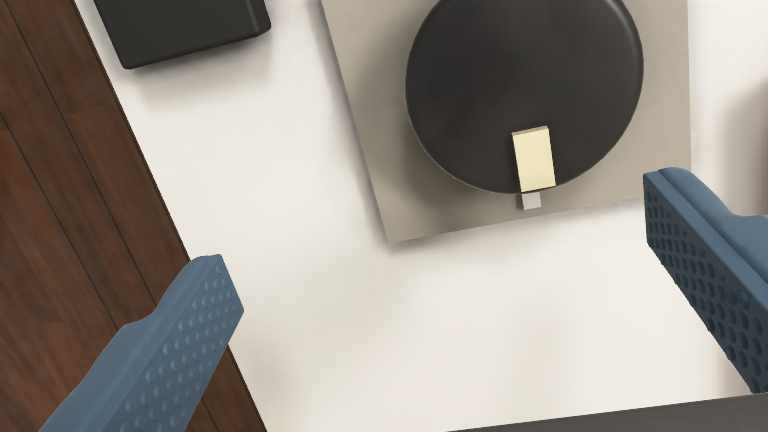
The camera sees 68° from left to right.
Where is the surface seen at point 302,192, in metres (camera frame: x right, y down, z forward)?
(-0.032, -0.009, 0.221)

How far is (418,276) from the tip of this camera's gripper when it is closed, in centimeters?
8.3

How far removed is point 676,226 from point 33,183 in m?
1.198

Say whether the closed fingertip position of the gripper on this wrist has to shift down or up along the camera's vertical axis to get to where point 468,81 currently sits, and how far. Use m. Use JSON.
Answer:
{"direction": "up", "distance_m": 0.047}

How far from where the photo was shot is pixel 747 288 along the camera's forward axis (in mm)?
93

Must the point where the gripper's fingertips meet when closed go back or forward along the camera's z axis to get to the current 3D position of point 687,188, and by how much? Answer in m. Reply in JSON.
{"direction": "back", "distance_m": 0.028}

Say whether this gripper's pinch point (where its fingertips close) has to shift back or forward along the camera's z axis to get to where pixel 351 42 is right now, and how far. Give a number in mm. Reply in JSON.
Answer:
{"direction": "forward", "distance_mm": 35}

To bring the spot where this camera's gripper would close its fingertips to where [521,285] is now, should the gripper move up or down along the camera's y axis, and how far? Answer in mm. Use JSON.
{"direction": "down", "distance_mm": 20}

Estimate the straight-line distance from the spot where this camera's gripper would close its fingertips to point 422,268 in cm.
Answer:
8.1

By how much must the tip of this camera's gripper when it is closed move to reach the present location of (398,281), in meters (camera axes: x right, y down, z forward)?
(-0.005, 0.019, 0.084)

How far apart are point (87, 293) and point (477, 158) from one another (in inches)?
47.45

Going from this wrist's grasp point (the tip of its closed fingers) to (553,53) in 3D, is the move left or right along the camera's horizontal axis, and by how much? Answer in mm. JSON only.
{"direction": "right", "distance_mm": 36}

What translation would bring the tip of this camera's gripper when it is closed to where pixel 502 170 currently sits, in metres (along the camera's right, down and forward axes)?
(0.025, -0.022, 0.021)

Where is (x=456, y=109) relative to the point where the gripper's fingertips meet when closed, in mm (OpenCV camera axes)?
(10, -39, 14)

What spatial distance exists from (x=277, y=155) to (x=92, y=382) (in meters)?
0.117

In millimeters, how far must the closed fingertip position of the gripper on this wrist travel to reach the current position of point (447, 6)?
66

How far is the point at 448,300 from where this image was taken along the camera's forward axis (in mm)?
238

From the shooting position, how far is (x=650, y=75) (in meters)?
0.185

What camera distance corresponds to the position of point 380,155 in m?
0.204

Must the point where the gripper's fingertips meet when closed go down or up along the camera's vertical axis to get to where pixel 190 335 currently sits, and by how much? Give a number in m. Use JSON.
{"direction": "down", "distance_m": 0.020}
